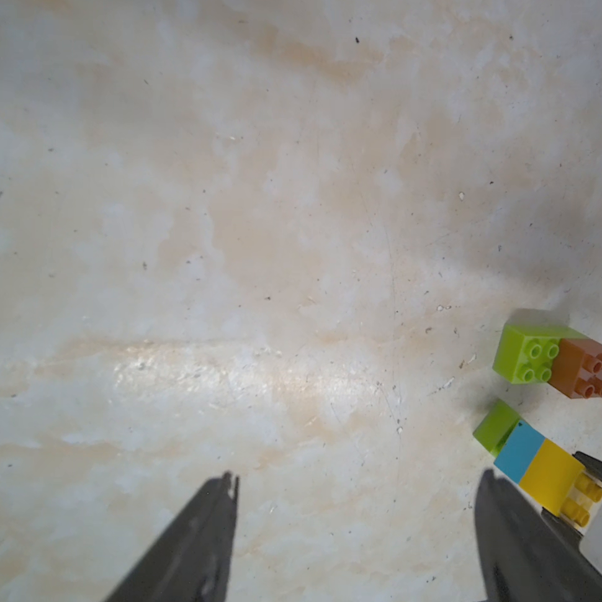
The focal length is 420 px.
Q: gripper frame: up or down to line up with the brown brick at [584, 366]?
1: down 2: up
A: 1
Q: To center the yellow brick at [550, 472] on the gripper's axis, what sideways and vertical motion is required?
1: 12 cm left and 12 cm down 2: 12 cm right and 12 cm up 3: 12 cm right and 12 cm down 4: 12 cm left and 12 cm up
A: 3
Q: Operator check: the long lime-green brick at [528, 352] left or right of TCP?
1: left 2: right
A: 2
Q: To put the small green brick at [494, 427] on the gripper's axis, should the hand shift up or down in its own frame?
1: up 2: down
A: 2
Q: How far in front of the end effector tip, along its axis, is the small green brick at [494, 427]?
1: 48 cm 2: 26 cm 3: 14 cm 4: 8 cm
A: 3
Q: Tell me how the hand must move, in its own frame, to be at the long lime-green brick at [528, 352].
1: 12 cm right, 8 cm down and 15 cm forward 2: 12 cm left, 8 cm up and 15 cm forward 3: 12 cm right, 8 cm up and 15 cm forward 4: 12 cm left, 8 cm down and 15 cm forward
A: 1
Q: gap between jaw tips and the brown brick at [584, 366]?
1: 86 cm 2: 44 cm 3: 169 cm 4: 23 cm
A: 4
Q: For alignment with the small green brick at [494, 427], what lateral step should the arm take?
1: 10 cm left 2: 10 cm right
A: 2
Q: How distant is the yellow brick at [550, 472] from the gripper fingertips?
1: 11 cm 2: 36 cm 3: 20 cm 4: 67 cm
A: 3
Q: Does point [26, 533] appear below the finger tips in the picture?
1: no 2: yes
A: 2
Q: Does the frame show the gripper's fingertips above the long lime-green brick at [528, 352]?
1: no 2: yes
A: 1
